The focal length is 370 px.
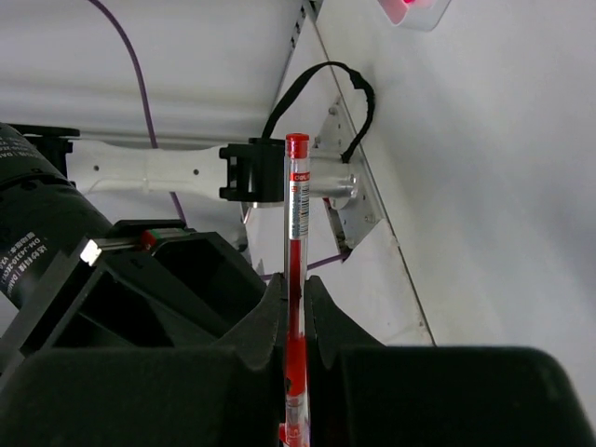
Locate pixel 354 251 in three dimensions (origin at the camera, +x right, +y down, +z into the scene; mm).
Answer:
(67, 32, 496)

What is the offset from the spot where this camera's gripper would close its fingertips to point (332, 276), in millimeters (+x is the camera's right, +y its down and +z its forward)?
(46, 52, 411)

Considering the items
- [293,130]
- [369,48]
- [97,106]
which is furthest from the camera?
[97,106]

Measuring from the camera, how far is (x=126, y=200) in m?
1.066

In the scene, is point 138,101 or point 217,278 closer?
point 217,278

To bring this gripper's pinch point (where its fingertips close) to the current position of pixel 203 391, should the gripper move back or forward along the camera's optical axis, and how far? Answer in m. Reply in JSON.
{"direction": "back", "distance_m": 0.112}

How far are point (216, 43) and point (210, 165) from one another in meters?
0.376

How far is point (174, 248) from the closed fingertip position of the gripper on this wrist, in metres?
0.061

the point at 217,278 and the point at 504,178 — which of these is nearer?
the point at 217,278

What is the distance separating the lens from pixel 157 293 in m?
0.130

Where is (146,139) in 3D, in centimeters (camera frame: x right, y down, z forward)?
(-34.9, -19.6, 80.6)

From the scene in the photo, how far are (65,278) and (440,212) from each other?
30.7cm

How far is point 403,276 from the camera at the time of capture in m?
0.398

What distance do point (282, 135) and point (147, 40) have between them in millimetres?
295

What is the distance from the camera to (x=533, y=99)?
25.8 centimetres

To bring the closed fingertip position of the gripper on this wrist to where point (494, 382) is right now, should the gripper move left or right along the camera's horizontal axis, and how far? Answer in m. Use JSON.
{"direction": "right", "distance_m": 0.020}

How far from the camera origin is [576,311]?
236 millimetres

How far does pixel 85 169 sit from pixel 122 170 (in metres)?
0.042

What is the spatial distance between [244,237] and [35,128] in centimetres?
94.5

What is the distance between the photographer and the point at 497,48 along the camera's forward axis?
0.931 feet

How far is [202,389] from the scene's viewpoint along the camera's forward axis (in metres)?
0.037

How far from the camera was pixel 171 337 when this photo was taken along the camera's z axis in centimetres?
13.4

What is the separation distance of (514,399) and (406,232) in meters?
0.378

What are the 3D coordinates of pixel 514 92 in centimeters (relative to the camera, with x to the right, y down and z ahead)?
(15.7, -10.2, 27.2)

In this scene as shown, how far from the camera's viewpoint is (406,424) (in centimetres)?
3.1

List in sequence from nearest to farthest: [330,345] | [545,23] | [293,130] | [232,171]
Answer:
[330,345], [545,23], [232,171], [293,130]

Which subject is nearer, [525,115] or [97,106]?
[525,115]
